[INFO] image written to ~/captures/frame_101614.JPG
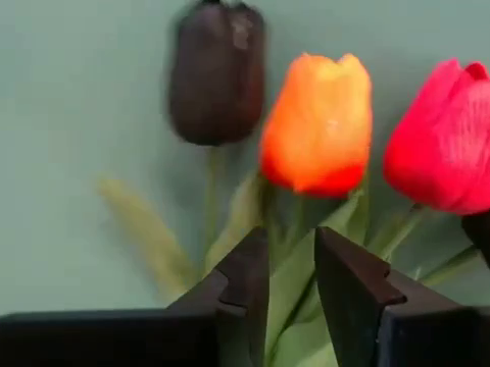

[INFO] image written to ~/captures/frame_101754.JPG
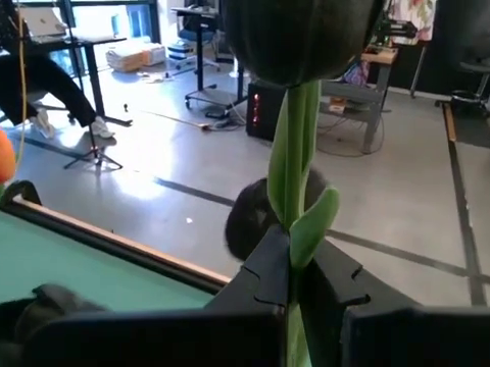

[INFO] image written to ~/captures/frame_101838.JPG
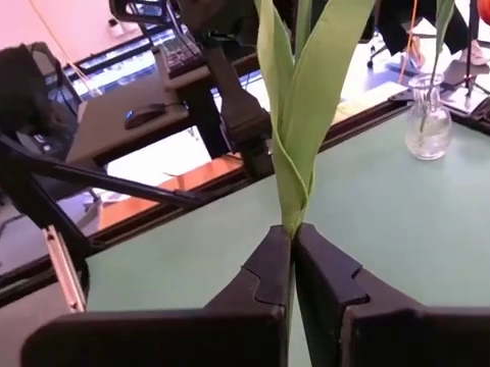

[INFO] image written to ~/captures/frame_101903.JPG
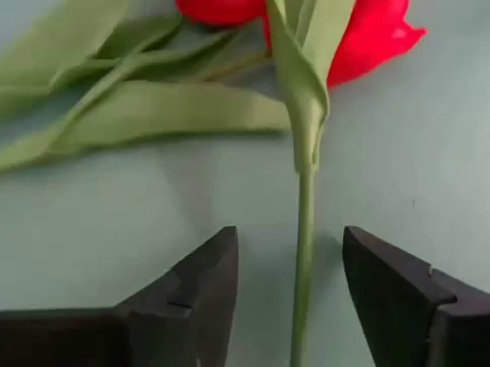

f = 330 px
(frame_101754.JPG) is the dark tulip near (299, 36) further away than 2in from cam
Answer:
Yes
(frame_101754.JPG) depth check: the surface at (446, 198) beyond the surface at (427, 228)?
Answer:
Yes
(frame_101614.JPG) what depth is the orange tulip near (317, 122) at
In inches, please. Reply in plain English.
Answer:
Depth: 3.6in.
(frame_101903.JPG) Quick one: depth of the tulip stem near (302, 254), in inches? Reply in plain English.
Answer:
4.0in or so.
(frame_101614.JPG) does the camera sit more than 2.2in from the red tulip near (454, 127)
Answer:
Yes
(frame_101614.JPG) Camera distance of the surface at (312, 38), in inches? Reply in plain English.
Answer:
4.4in.
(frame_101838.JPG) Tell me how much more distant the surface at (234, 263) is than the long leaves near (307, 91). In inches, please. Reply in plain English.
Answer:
That's about 15.4in.
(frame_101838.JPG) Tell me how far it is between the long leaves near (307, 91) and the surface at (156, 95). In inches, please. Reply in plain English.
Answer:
Around 42.9in.
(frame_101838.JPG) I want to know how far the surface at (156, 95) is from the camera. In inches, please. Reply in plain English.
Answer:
Somewhere near 43.9in.
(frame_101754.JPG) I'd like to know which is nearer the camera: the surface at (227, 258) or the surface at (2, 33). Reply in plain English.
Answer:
The surface at (227, 258) is nearer the lens.
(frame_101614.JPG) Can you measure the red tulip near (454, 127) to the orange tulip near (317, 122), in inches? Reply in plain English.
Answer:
roughly 1.5in
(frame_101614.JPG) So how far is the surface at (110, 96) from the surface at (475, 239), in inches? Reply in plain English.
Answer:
About 5.7in.
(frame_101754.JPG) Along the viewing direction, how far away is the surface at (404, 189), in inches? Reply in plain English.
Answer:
Its depth is about 99.7in.
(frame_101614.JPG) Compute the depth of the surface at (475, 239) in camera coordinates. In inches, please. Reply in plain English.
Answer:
I'd estimate 4.2in.
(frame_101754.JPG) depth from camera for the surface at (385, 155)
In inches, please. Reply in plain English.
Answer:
Its depth is about 119.3in.
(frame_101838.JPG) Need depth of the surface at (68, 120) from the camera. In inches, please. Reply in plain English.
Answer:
About 84.5in from the camera.
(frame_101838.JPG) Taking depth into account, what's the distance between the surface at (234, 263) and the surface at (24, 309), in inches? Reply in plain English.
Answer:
Best guess: 15.1in.
